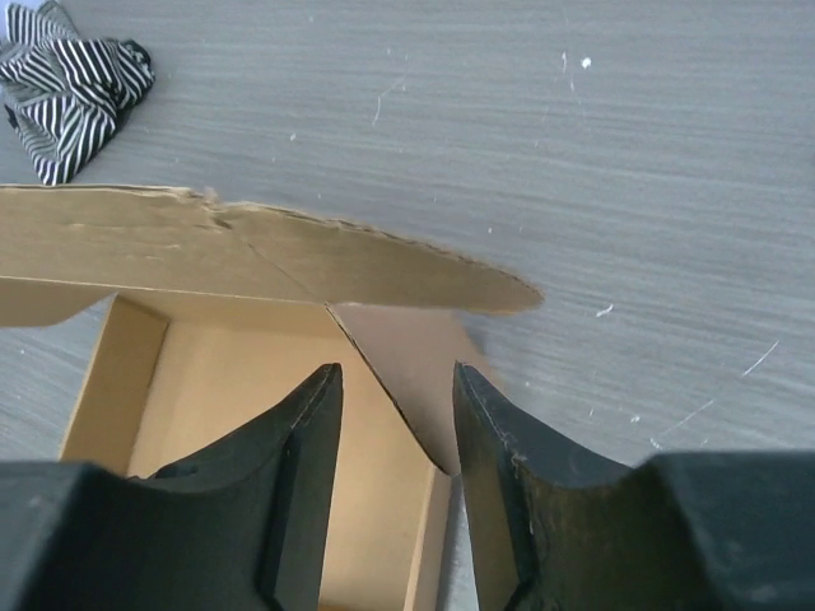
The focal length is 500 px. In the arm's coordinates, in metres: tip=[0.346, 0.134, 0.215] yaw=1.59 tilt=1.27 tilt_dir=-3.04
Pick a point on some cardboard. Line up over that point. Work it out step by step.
Cardboard: at (173, 340)
Where the gripper would land: (480, 448)
Offset right in the picture ≈ -0.248 m
Offset up in the picture ≈ 0.095 m
Picture right, in the arm's axes = (cos(yaw), sin(yaw)) = (cos(1.59), sin(1.59)) = (-0.019, 1.000)
Picture up, in the arm's axes = (-sin(yaw), cos(yaw)) = (-1.000, -0.019)
Move = offset right * picture right + offset up * picture up = -0.248 * (-0.019, 1.000) + 0.095 * (-1.000, -0.019) = (-0.090, -0.250) m
New position = tip + move = (0.346, 0.134) + (-0.090, -0.250) = (0.256, -0.116) m
Length of the move = sqrt((-0.090)^2 + (-0.250)^2) = 0.266 m
Lined up to begin with (within 0.02 m)? 0.266 >= 0.02, so no
